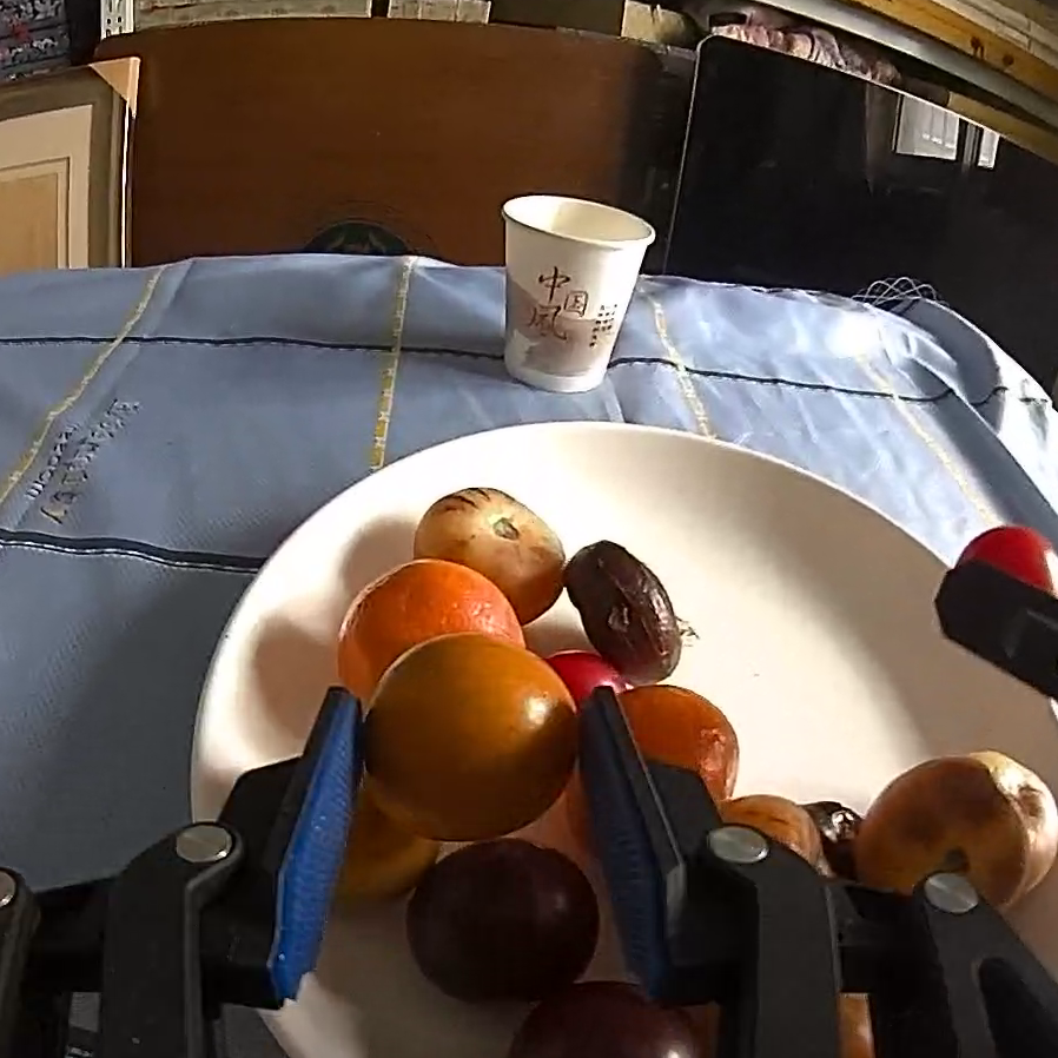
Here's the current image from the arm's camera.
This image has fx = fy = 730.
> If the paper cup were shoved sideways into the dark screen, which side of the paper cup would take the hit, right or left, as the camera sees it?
Right.
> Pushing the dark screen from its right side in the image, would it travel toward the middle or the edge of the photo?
The middle.
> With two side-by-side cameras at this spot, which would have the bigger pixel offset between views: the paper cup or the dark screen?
The paper cup.
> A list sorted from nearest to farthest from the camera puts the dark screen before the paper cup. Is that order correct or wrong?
Wrong.
